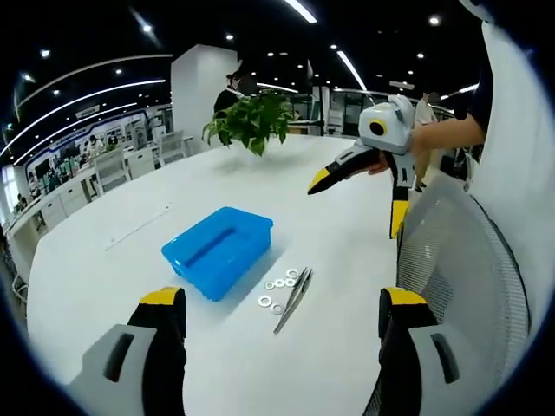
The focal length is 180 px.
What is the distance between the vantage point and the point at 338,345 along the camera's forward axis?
0.542 feet

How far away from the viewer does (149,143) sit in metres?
2.601

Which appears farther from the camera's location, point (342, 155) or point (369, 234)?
point (369, 234)

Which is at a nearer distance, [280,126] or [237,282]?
[237,282]

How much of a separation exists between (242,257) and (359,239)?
230 millimetres

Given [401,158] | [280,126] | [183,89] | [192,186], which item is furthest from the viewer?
[183,89]

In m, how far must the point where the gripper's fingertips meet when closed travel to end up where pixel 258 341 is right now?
0.121

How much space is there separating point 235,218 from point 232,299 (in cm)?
16.9

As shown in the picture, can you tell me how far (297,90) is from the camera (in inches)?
188.09

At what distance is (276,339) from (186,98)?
12.228 feet

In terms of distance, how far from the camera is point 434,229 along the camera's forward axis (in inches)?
10.30

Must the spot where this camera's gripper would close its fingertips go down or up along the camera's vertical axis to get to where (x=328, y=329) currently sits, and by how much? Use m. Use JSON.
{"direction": "down", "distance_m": 0.092}

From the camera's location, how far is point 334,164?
0.917ft

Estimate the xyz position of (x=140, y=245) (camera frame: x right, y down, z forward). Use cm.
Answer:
(-31.9, 8.4, 32.0)

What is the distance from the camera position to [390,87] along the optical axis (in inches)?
156.14

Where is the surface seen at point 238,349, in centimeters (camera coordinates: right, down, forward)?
(-5.0, 16.6, 16.4)

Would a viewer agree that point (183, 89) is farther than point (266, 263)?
Yes

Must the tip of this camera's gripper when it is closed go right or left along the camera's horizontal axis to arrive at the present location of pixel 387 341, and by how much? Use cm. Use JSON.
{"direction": "right", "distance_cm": 4.6}

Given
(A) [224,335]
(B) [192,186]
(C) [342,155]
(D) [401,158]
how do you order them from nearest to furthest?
(A) [224,335]
(D) [401,158]
(C) [342,155]
(B) [192,186]

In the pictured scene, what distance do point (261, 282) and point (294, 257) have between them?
7.5 cm

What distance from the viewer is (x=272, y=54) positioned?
10.178ft

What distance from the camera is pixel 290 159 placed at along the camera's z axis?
2.951 feet

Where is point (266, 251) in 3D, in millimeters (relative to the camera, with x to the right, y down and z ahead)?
(-26, 77, 321)

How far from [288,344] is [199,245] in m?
0.231

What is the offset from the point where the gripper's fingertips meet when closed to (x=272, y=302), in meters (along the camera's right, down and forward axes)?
(-0.015, 0.071, 0.112)

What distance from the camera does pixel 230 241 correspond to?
34.3 centimetres

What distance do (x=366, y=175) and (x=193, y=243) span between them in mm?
661
